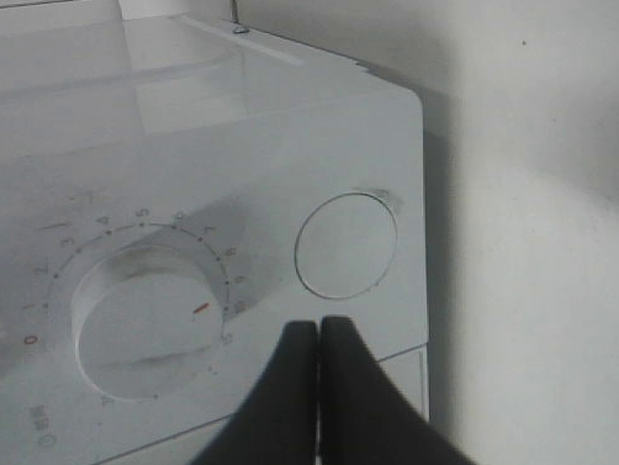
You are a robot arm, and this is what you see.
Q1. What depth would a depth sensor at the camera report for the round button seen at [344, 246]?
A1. 0.187 m

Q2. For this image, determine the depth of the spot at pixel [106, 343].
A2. 0.153 m

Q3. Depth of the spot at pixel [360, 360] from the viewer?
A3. 0.098 m

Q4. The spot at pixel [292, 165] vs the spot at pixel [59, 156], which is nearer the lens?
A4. The spot at pixel [59, 156]

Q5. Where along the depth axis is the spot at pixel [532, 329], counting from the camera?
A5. 0.186 m

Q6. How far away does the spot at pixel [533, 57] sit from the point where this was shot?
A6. 0.158 m

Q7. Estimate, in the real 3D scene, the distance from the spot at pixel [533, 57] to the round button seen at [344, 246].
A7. 0.074 m

